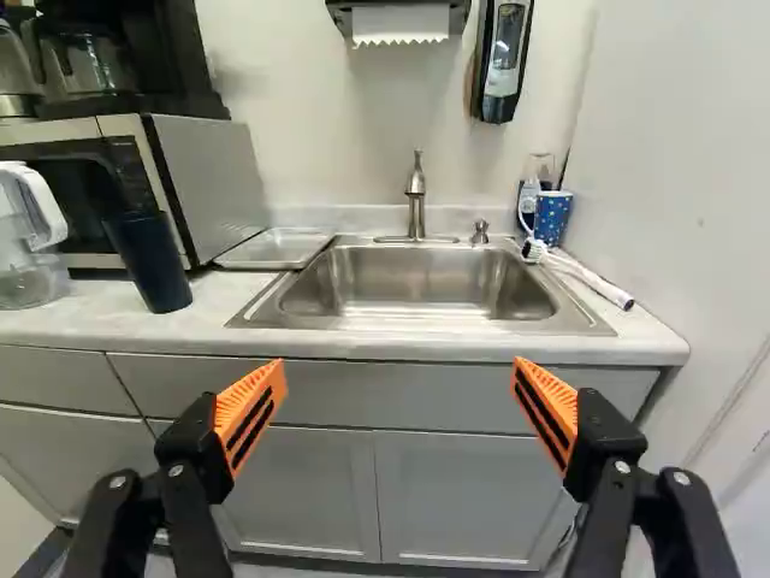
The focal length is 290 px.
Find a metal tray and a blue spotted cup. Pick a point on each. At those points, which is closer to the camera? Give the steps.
Metal tray: pixel (282, 247), depth ≈ 83.9 cm
Blue spotted cup: pixel (555, 204), depth ≈ 73.2 cm
Comparison: 73.2 < 83.9
Answer: blue spotted cup
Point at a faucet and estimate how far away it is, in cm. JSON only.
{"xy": [415, 189], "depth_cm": 79.3}
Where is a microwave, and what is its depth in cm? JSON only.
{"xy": [111, 165], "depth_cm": 50.8}
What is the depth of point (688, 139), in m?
0.41
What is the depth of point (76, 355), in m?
0.48
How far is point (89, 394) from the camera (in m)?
0.52
